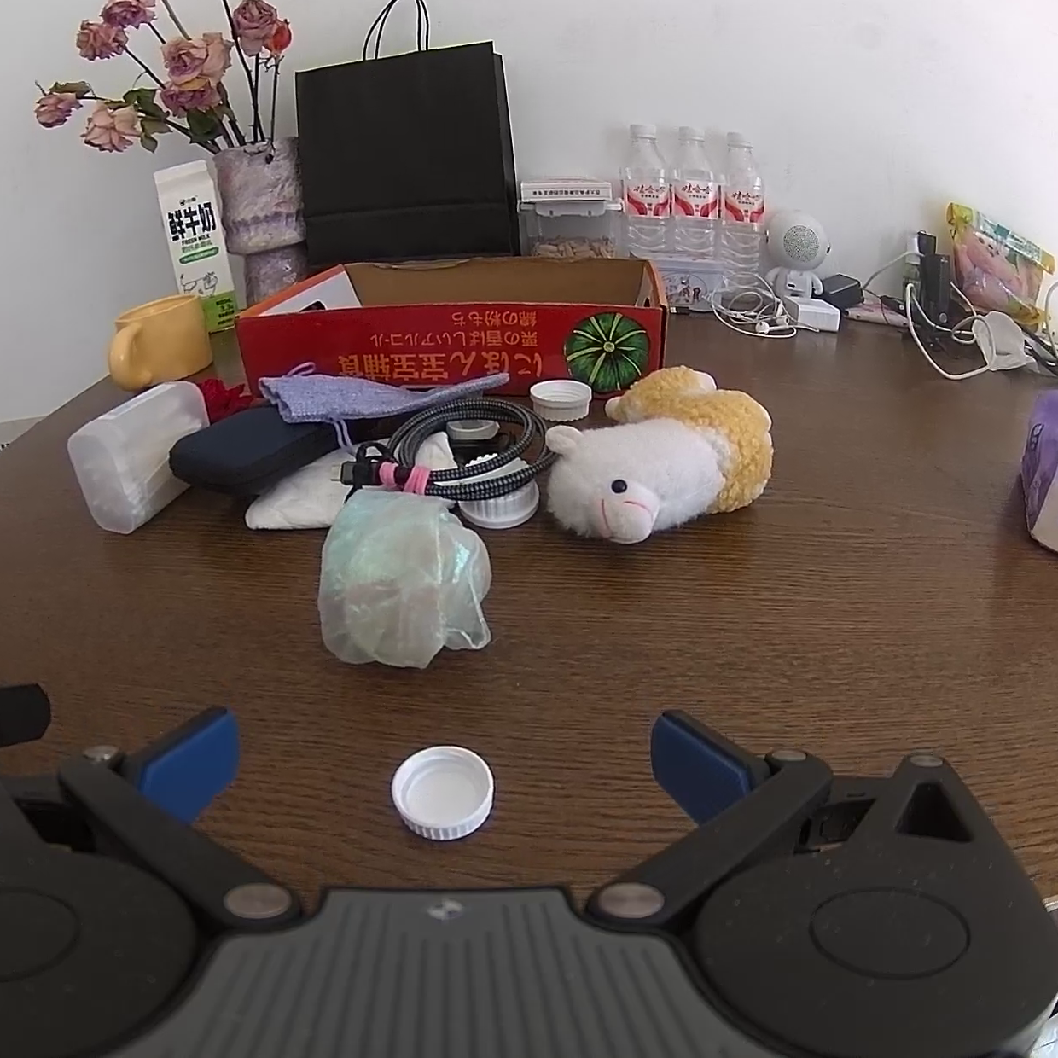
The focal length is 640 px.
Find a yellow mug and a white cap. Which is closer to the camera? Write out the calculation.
Yellow mug: at (159, 343), depth ≈ 55.9 cm
White cap: at (444, 786), depth ≈ 18.6 cm
Comparison: 18.6 < 55.9
Closer: white cap
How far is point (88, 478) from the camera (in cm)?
32.3
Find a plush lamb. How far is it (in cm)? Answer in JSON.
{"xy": [690, 451], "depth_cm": 26.9}
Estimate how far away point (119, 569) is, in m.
0.311
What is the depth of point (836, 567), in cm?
26.1
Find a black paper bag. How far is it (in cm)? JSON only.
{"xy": [405, 142], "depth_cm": 62.1}
